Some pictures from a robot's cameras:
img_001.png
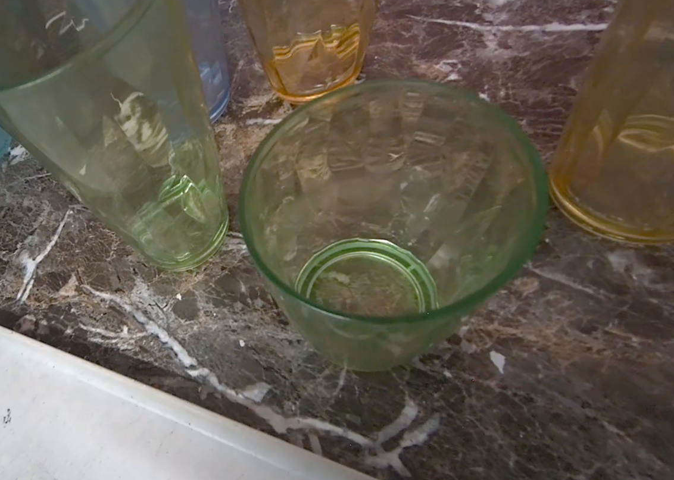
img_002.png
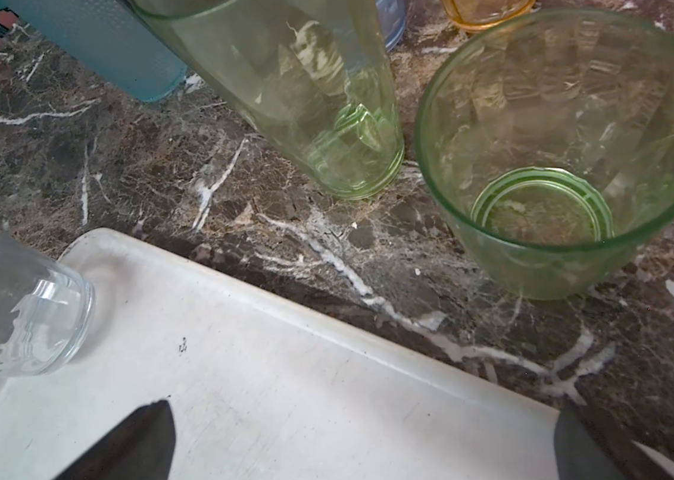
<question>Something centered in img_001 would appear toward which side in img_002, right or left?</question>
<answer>right</answer>
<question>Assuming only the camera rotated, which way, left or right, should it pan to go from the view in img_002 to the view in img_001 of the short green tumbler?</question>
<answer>right</answer>
